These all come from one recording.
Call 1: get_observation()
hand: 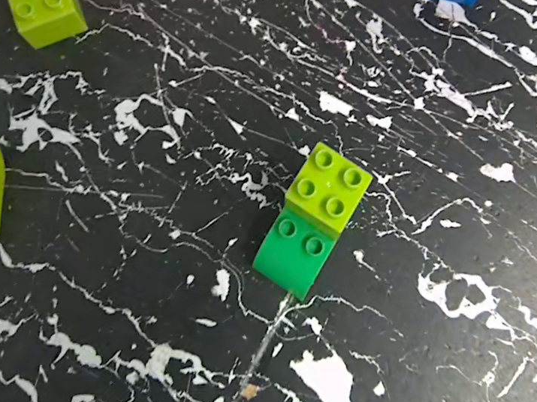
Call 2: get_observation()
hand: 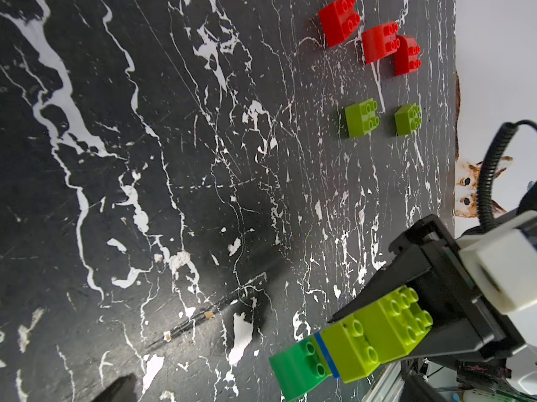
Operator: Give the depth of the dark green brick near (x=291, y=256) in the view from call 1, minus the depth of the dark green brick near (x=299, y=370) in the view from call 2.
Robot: 7.2 centimetres
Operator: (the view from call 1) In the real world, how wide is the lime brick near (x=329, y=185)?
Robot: about 3.1 centimetres
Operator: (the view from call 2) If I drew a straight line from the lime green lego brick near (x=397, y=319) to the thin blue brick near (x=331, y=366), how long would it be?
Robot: about 4.9 centimetres
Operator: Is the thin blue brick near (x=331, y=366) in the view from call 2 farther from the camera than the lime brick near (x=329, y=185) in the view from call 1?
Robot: no
